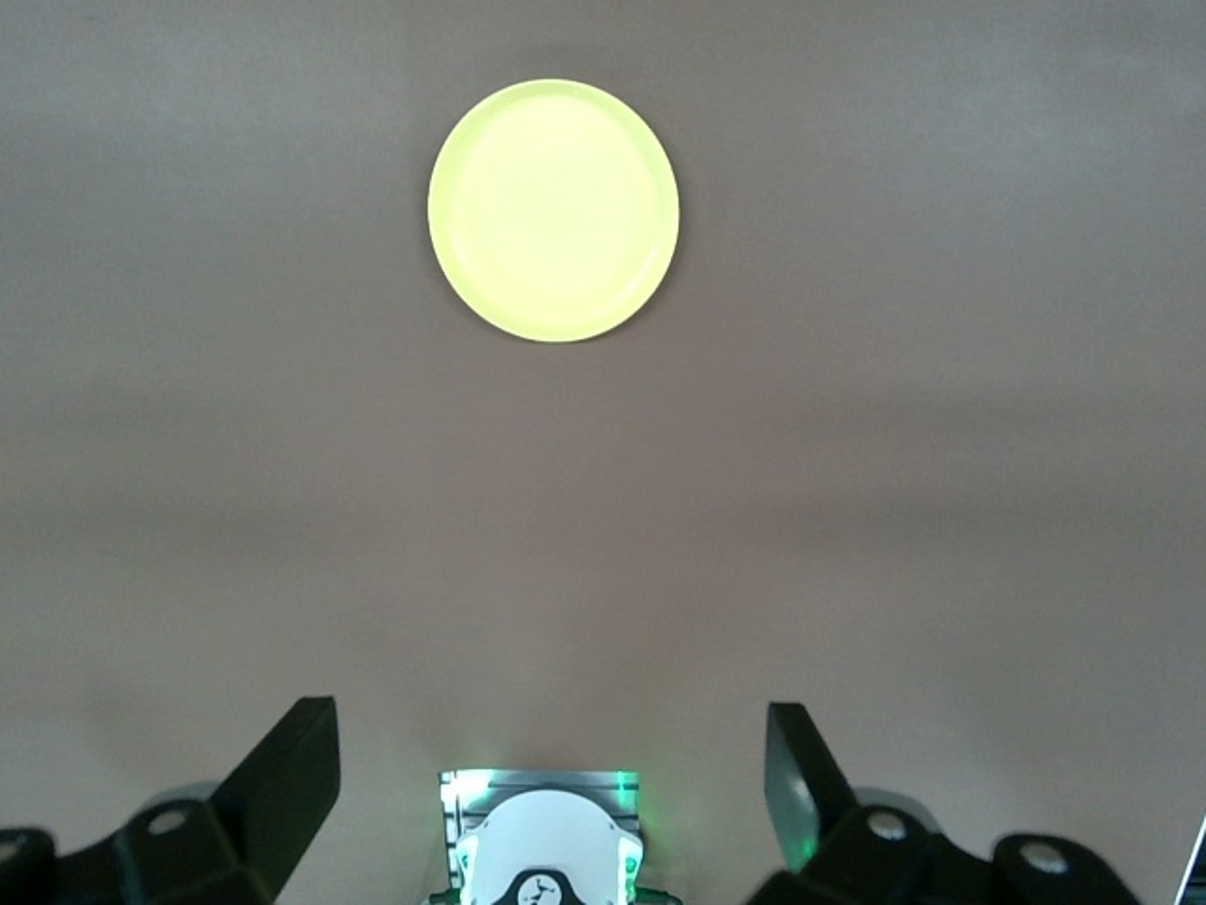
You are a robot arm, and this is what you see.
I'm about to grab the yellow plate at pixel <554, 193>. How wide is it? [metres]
0.184 m
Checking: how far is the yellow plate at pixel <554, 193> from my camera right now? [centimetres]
54.3 cm
